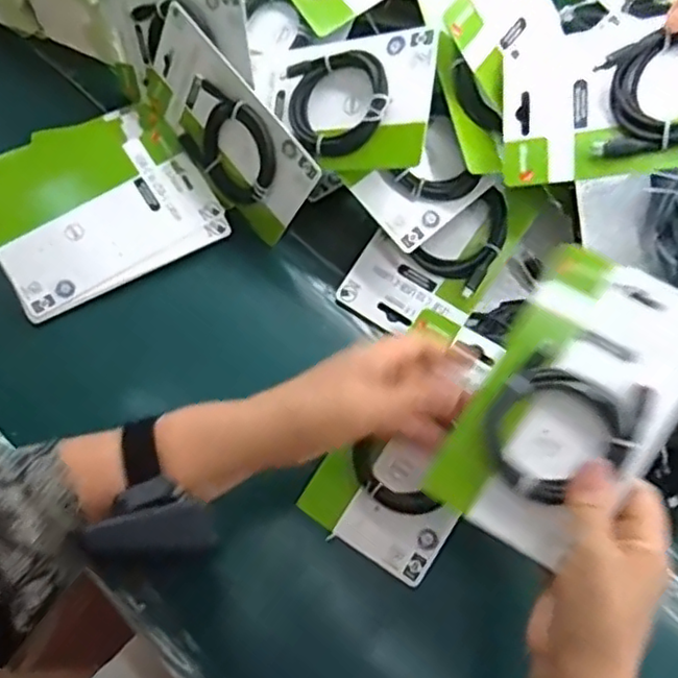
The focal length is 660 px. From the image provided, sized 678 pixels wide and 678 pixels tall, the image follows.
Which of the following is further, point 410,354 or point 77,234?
point 77,234

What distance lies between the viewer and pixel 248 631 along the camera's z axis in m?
0.45

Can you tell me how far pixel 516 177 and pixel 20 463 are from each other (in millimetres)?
370

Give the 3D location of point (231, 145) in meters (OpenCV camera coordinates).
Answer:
(-0.090, -0.158, 0.543)

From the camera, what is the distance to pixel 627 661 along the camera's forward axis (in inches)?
13.20

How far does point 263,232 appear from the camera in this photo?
22.16 inches

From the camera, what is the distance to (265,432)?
39.4cm

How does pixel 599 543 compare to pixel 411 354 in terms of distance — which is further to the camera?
pixel 411 354

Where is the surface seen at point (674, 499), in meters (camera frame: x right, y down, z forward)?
(0.238, 0.116, 0.493)

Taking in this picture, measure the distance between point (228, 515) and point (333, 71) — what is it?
1.133 ft

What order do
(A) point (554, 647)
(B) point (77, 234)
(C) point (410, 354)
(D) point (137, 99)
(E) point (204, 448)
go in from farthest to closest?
1. (D) point (137, 99)
2. (B) point (77, 234)
3. (C) point (410, 354)
4. (E) point (204, 448)
5. (A) point (554, 647)

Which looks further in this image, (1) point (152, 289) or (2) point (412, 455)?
(1) point (152, 289)

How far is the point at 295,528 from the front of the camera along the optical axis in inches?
18.72

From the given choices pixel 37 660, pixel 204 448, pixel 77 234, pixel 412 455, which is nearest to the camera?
pixel 204 448

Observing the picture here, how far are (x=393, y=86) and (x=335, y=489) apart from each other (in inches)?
11.76

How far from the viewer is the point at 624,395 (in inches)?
15.77

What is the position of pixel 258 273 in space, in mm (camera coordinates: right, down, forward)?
(-76, -59, 603)

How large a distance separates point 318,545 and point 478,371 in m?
0.17

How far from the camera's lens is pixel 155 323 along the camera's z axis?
0.59 m

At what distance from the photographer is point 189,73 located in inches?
21.27

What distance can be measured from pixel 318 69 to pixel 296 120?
4.1 cm

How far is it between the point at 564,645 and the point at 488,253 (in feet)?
0.96

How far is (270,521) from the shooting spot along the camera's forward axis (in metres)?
0.47
